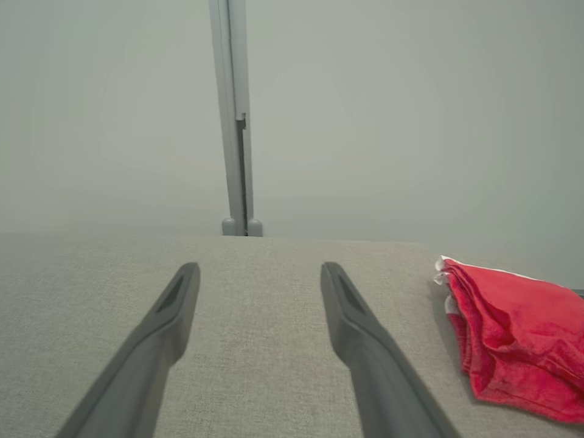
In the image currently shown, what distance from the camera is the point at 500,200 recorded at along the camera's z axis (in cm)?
75.0

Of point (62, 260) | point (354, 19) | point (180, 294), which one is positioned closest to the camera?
point (180, 294)

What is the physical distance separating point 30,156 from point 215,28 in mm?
592

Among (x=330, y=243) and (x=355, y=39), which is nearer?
(x=330, y=243)

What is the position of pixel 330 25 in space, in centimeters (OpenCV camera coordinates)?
(6.9, -36.4, 60.3)

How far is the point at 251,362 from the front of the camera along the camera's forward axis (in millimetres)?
255

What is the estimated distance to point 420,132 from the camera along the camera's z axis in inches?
27.06

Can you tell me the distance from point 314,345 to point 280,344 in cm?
3.1

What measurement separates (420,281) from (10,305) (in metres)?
0.490

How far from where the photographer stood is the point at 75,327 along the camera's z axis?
0.274 metres

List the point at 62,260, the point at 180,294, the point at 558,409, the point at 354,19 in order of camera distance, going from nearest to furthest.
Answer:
the point at 180,294
the point at 558,409
the point at 62,260
the point at 354,19

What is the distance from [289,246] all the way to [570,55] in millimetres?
643

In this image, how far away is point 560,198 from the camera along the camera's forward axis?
74.2cm

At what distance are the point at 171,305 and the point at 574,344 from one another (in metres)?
0.333

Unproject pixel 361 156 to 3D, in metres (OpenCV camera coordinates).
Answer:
(0.153, -0.140, 0.714)

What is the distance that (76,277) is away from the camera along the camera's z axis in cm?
35.1

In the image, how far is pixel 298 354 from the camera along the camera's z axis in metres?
0.267

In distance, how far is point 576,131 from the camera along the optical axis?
2.213ft

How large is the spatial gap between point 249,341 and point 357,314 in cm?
21.9

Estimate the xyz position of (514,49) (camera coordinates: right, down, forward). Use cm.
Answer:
(41.0, -31.2, 61.4)

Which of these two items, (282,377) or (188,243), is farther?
(188,243)

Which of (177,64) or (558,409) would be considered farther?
(177,64)

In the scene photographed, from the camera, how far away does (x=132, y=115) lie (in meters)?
0.682
